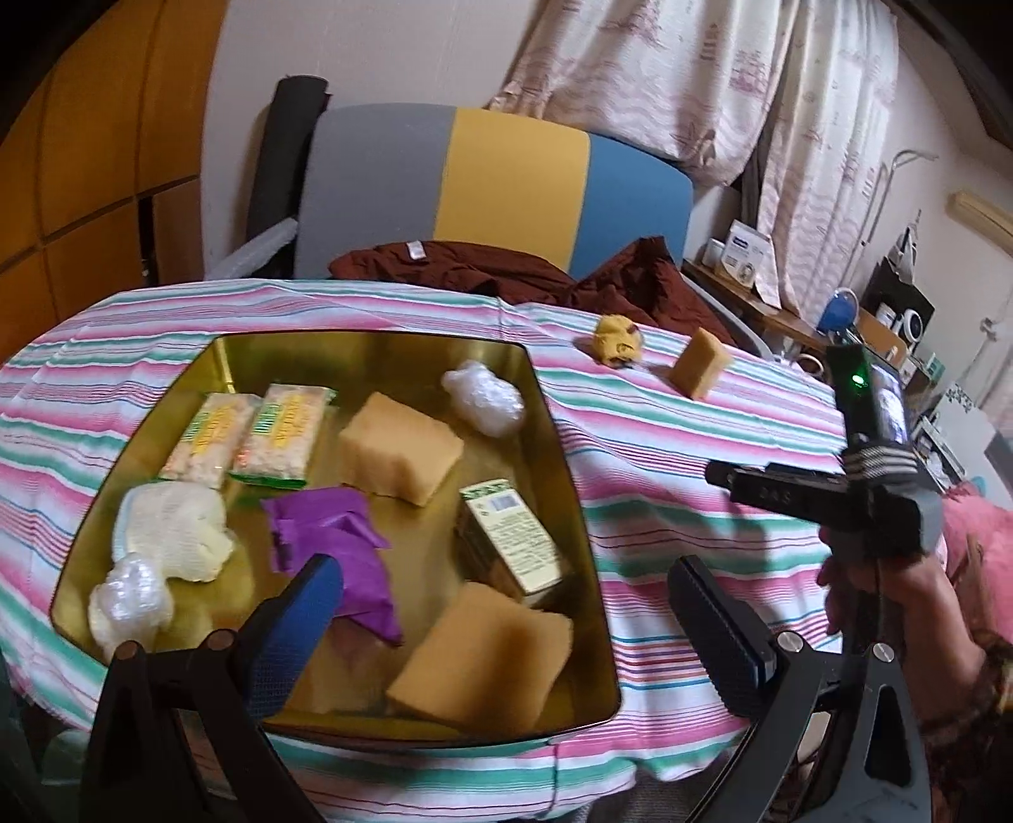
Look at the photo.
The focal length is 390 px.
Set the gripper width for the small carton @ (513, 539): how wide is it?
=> It measures about 0.045 m.
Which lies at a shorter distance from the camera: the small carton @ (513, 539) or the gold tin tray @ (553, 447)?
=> The small carton, by the look of it.
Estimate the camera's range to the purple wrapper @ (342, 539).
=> Somewhere near 0.166 m.
